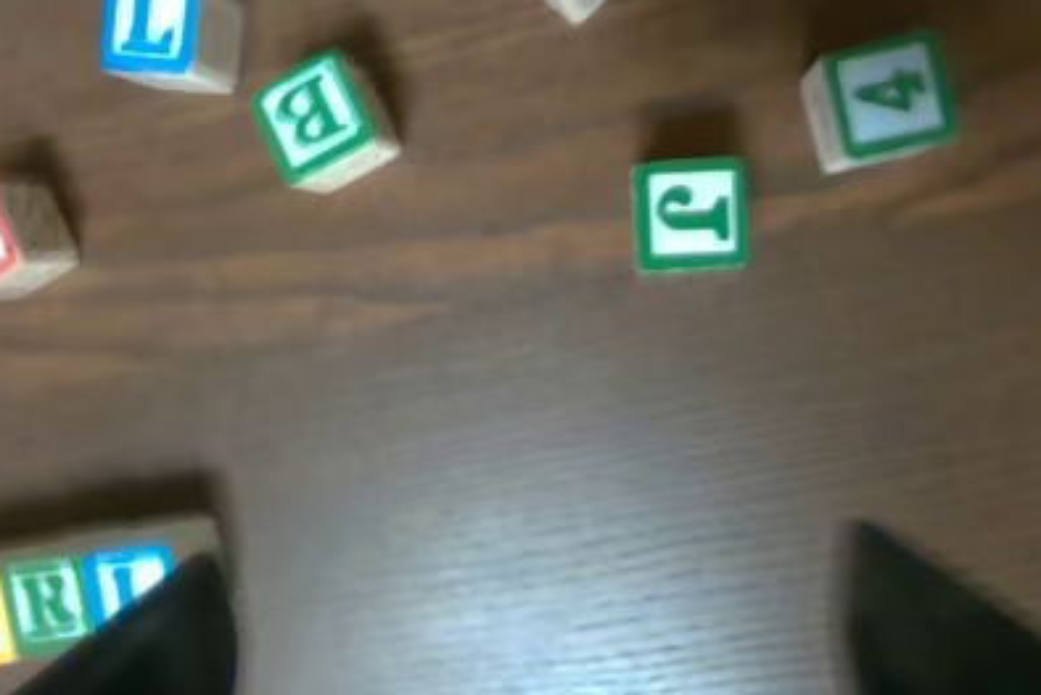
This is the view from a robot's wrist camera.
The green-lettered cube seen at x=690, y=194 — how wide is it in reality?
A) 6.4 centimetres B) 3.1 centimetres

B

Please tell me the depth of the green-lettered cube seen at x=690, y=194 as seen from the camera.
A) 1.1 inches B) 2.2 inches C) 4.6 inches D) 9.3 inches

D

